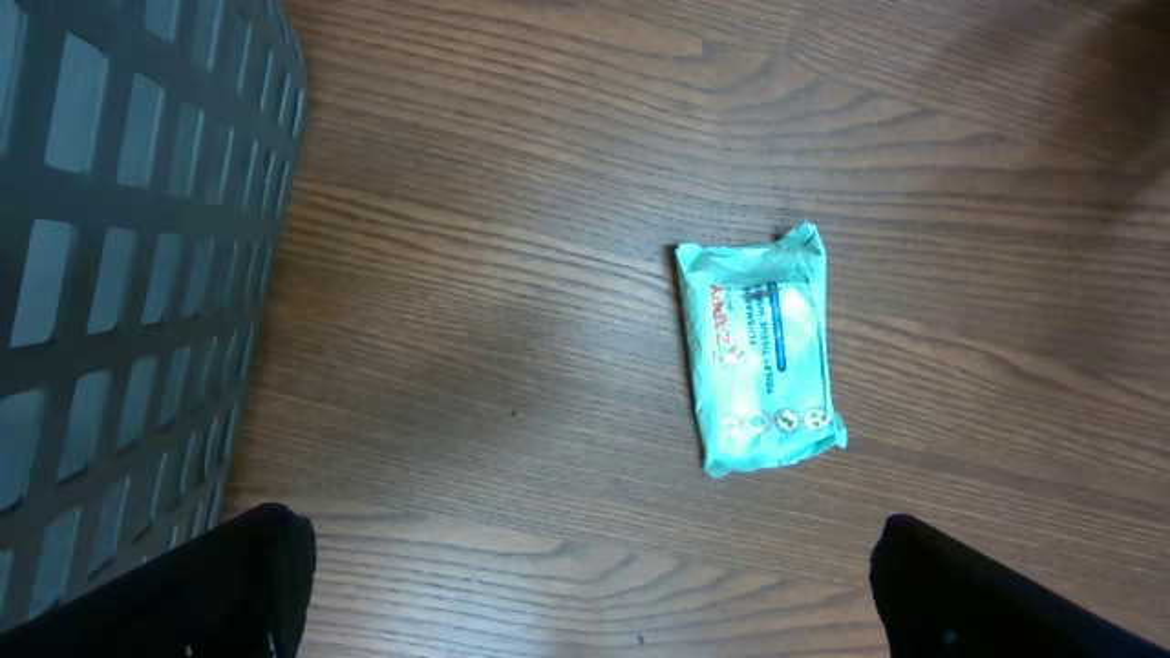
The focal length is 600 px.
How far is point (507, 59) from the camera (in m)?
0.31
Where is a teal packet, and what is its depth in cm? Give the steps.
Pixel: (754, 286)
Edge pixels: (749, 245), (777, 466)
Apparent size = sqrt((777 - 749)^2 + (466 - 245)^2) = 223 px
True size ≈ 12.1 cm
Depth = focal length * true size / apparent size = 600 * 12.1 / 223 = 32.6 cm
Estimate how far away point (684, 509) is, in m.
0.34
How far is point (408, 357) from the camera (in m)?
0.32
